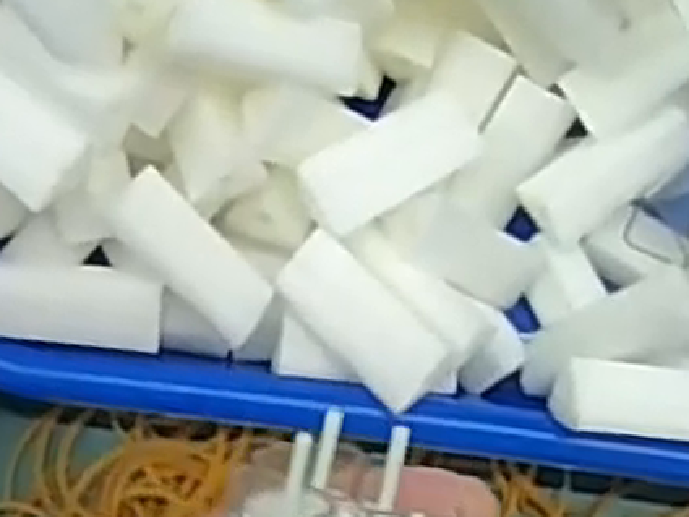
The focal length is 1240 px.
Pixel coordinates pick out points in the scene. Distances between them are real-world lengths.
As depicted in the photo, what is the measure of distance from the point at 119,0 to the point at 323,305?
89mm

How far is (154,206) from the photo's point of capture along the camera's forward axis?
29.6 cm

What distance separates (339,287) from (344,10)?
0.220 ft

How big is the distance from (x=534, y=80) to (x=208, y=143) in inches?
3.52

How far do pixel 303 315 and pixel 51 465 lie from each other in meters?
0.079

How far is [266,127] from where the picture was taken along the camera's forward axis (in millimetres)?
297

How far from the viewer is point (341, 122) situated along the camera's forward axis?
30.4cm

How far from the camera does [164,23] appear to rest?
0.931 feet

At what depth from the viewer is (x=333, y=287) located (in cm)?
30.5

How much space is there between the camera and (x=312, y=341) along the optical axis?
1.012 ft

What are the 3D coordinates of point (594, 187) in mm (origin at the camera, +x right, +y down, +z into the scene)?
(64, -19, 326)

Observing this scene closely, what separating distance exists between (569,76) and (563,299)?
0.058 metres

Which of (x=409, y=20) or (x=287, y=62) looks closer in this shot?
(x=287, y=62)

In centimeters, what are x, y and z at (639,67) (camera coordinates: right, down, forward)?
(7.4, -4.9, 31.8)

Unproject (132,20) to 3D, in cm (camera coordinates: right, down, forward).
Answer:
(-4.9, -5.5, 28.1)

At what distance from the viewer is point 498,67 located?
0.325 meters

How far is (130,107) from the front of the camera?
0.286 meters

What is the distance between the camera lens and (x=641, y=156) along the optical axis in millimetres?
324

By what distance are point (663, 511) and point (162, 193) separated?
15.4 cm
